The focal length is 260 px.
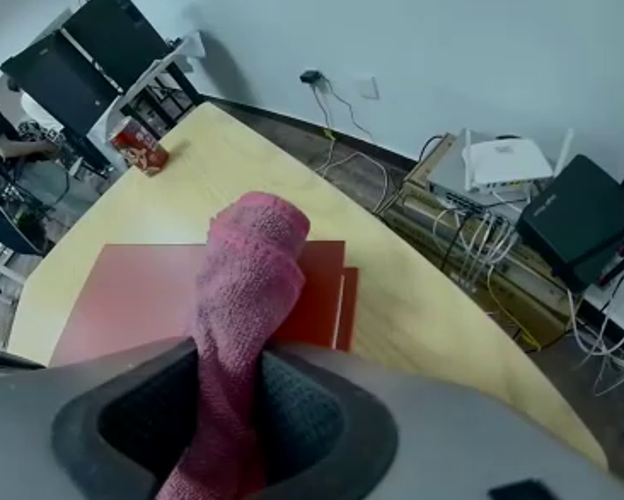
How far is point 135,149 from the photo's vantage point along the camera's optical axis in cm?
28.2

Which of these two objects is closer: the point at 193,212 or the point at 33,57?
the point at 193,212

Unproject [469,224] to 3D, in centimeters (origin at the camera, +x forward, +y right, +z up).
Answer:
(57.3, 35.5, 4.6)

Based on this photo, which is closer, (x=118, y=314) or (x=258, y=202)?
(x=258, y=202)

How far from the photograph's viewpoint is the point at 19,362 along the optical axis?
0.484ft

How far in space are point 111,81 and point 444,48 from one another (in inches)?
56.56

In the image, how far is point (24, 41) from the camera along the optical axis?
1.382 meters

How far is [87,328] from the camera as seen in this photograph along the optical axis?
0.568ft

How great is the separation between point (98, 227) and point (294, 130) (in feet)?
4.498

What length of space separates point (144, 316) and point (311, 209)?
0.493 feet

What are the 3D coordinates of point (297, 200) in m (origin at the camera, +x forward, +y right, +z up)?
(0.205, -0.011, 0.039)

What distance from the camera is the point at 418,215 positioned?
0.691 m

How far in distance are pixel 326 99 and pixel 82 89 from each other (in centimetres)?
114.6

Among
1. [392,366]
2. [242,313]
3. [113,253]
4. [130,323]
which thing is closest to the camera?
[242,313]

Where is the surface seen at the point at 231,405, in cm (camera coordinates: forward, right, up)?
(9.0, -2.7, -6.0)

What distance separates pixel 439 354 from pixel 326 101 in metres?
1.149

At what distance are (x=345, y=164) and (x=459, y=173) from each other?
2.345 feet

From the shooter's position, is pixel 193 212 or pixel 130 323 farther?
pixel 193 212

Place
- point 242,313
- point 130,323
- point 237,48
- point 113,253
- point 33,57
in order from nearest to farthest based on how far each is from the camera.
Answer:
point 242,313
point 130,323
point 113,253
point 33,57
point 237,48

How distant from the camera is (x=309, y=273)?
139 mm

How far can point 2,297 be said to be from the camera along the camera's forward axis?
5.934 ft

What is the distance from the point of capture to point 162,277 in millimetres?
173

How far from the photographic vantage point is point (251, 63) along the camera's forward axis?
1159 millimetres
